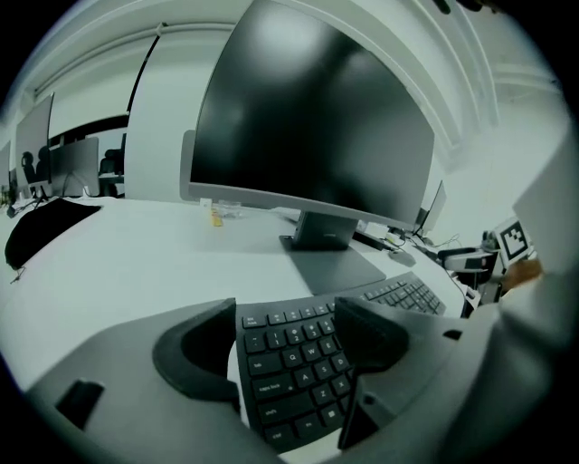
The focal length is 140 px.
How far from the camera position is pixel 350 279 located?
9.33 inches

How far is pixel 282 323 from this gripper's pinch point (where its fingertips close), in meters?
0.04

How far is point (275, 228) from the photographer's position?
408 mm

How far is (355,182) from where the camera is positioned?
198 millimetres

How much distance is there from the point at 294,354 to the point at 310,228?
23.1 cm

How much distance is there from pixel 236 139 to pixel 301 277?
0.721 feet

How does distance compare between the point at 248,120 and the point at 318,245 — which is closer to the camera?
the point at 248,120

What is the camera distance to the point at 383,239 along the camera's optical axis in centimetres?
56.3

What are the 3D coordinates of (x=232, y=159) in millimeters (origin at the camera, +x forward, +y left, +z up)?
(132, 61, 77)

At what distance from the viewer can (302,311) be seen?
0.14 meters

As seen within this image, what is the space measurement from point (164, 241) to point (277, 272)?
237 millimetres

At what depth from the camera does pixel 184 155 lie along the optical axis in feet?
1.13

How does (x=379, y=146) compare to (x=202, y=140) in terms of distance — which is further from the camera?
(x=379, y=146)

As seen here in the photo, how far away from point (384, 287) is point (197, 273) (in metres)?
0.31

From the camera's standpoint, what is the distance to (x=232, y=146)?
0.13m

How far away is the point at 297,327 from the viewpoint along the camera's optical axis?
0.12m

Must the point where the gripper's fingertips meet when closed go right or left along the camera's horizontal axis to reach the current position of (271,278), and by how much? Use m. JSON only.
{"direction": "left", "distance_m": 0.036}

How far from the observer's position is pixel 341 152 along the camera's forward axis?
0.17m

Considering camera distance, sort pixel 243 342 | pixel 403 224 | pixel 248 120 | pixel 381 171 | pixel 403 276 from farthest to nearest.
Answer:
1. pixel 403 224
2. pixel 403 276
3. pixel 381 171
4. pixel 248 120
5. pixel 243 342

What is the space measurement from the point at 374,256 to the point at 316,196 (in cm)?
33.2

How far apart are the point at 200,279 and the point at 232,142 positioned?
0.599 ft

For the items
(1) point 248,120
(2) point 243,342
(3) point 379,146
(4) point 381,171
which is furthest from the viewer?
(4) point 381,171

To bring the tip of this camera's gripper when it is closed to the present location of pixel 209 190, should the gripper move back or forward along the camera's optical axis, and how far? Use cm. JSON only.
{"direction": "forward", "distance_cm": 2.4}

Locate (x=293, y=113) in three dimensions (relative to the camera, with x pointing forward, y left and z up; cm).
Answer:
(13.1, -0.5, 13.8)

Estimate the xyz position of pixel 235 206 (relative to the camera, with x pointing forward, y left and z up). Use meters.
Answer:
(0.397, 0.163, 0.077)

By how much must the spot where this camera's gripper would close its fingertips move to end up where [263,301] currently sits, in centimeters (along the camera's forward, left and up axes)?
(5.8, 4.2, -3.9)

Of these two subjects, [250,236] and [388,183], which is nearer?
[388,183]
